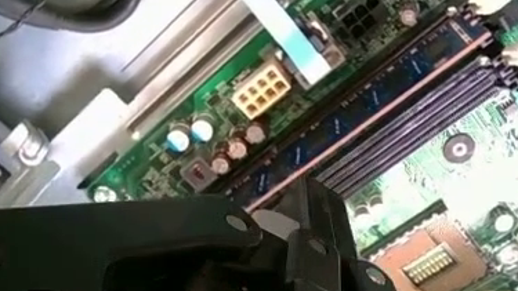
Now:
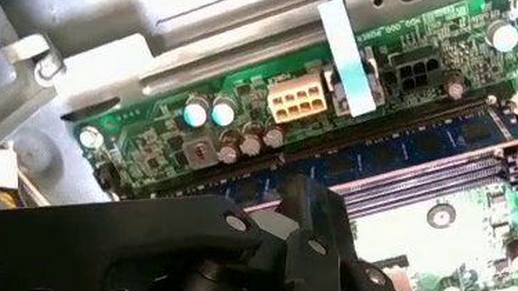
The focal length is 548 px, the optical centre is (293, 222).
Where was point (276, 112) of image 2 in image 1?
[247, 109]
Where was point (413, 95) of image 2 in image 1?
[375, 40]
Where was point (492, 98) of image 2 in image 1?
[452, 9]
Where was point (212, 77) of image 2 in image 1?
[183, 101]
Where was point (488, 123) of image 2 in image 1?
[450, 36]
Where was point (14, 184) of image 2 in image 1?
hidden
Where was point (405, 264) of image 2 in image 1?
[443, 209]
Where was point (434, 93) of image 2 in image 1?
[394, 29]
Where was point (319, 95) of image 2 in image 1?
[278, 77]
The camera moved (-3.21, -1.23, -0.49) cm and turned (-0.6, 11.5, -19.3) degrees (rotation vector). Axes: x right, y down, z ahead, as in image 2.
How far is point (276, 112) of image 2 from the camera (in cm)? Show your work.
In image 1: (247, 109)
Lens distortion: small
With the camera's turn undone = (247, 109) rotated by (0.6, -11.5, 19.3) degrees = (178, 72)
Parallax in x = 178 - 276 = -98 px
Pixels from centre = 178 - 293 = -115 px
Depth = (focal length * move right - pixels from centre * move ahead) / parallax = (548 * (-3.21) - (-115) * (-0.49)) / (-98) = (-1759.08 - 56.35) / (-98) = -1815.43 / (-98) = 18.5 cm
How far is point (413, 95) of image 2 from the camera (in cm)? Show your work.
In image 1: (375, 40)
Lens distortion: small
With the camera's turn undone = (375, 40) rotated by (0.6, -11.5, 19.3) degrees = (322, 56)
Parallax in x = 322 - 413 = -91 px
Pixels from centre = 322 - 293 = 29 px
Depth = (focal length * move right - pixels from centre * move ahead) / parallax = (548 * (-3.21) - 29 * (-0.49)) / (-91) = (-1759.08 - (-14.21)) / (-91) = -1744.87 / (-91) = 19.2 cm
